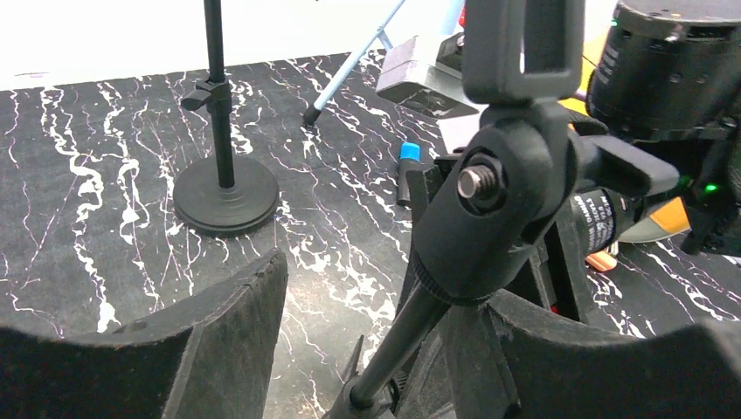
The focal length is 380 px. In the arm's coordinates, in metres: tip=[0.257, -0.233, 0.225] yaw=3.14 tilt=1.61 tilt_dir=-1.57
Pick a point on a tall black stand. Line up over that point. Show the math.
Tall black stand: pixel (225, 194)
Spot straight below the gripper: (306, 406)
Offset right in the image ≈ -0.107 m
Offset up in the image ≈ 0.197 m
Image right, in the arm's axes = (cos(yaw), sin(yaw)) = (cos(3.14), sin(3.14)) = (-1.000, 0.002)
Image up, in the arm's axes = (-sin(yaw), cos(yaw)) = (-0.002, -1.000)
Move = offset right × image right + offset up × image up = -0.107 × (-1.000, 0.002) + 0.197 × (-0.002, -1.000) = (0.107, -0.197) m
Goal = tip + move = (0.257, -0.233) + (0.107, -0.197) = (0.364, -0.430) m
Distance to move = √(0.107² + (-0.197)²) = 0.224 m
Lined up to begin with (within 0.02 m)? 0.224 ≥ 0.02, so no
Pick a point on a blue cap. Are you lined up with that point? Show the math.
Blue cap: pixel (410, 153)
Spot straight below the gripper: (306, 406)
Offset right in the image ≈ 0.107 m
Offset up in the image ≈ 0.317 m
Image right, in the arm's axes = (cos(yaw), sin(yaw)) = (cos(3.14), sin(3.14)) = (-1.000, 0.002)
Image up, in the arm's axes = (-sin(yaw), cos(yaw)) = (-0.002, -1.000)
Move = offset right × image right + offset up × image up = 0.107 × (-1.000, 0.002) + 0.317 × (-0.002, -1.000) = (-0.108, -0.317) m
Goal = tip + move = (0.257, -0.233) + (-0.108, -0.317) = (0.149, -0.550) m
Distance to move = √((-0.108)² + (-0.317)²) = 0.335 m
Lined up (within 0.02 m)? 0.335 ≥ 0.02, so no
